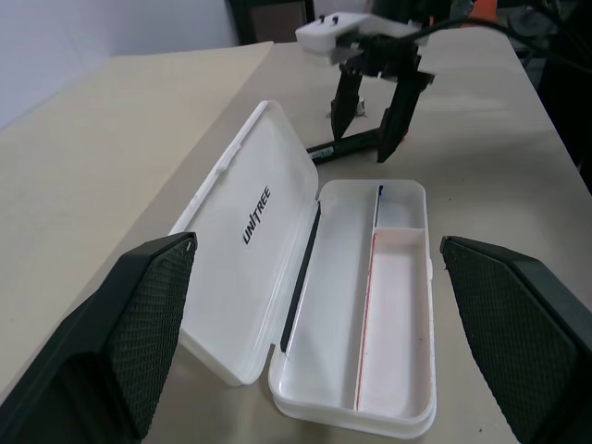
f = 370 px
**Question:** Pick the farther one: the spot at pixel (x=550, y=289) or the spot at pixel (x=19, y=252).
**Answer:** The spot at pixel (x=19, y=252)

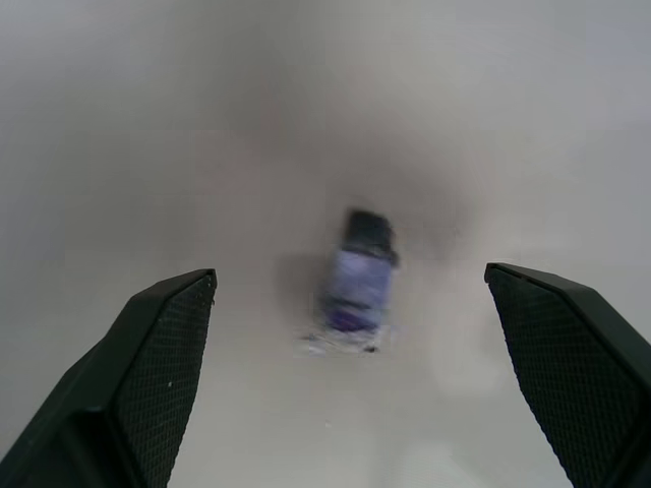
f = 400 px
**Question:** Pick the farther one: the spot at pixel (x=81, y=379) or the spot at pixel (x=532, y=370).
**Answer:** The spot at pixel (x=532, y=370)

